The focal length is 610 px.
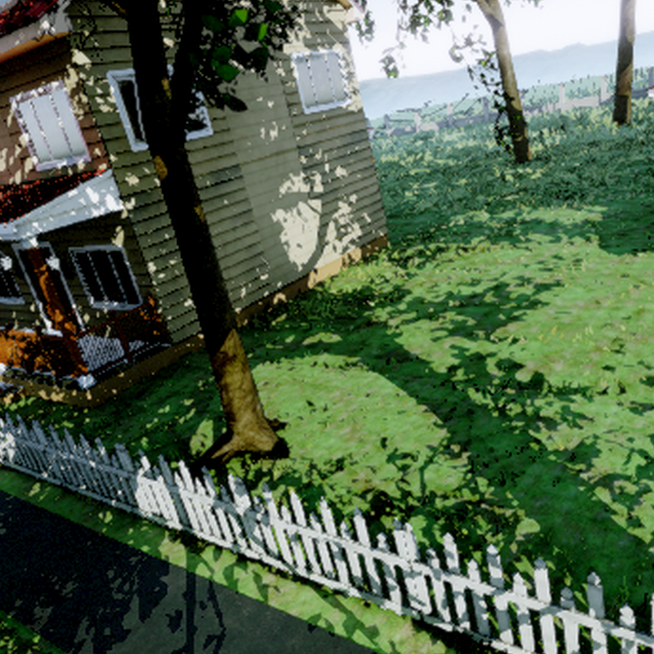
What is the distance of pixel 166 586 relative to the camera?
664 cm

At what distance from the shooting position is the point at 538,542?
18.6 ft

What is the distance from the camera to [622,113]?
101 ft

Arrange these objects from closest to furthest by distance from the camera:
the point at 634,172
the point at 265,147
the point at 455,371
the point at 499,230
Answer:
the point at 455,371, the point at 265,147, the point at 499,230, the point at 634,172

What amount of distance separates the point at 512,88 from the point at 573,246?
1517 cm

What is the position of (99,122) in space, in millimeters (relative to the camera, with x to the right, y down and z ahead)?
(-3925, -3621, 11308)

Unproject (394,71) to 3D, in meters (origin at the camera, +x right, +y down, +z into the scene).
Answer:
(1.16, -4.20, 9.94)

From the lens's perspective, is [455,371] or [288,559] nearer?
[288,559]

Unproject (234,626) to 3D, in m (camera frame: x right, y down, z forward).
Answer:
(-0.83, 2.82, 5.85)

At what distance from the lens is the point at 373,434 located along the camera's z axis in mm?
8252

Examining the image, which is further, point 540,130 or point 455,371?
point 540,130

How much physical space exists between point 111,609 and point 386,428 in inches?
151

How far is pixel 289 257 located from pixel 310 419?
6.76 m

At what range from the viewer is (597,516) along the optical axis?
5763 mm

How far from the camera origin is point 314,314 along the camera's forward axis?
1367cm

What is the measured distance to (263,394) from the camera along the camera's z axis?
10.3 m

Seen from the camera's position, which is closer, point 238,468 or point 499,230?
point 238,468

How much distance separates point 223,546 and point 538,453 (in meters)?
3.76

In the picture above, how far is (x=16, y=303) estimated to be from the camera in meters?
16.3

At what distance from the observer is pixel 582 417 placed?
7345 mm

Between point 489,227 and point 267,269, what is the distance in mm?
7088

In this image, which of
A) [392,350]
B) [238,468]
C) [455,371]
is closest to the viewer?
[238,468]

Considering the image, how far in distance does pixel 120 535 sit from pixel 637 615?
5.88m
